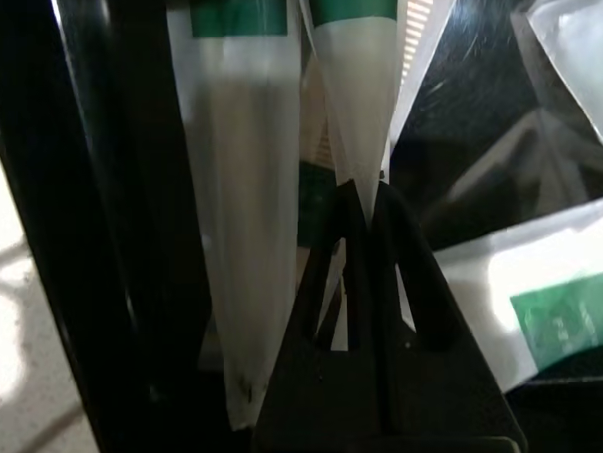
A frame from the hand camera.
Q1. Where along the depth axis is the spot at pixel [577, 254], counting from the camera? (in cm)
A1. 13.1cm

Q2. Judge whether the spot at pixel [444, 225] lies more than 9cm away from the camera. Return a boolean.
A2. true

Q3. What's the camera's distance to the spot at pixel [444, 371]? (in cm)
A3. 7.8cm

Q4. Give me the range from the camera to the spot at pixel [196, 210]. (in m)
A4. 0.169m

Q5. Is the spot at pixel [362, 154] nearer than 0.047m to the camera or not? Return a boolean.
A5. false

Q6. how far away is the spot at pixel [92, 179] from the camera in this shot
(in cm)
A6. 15.9cm

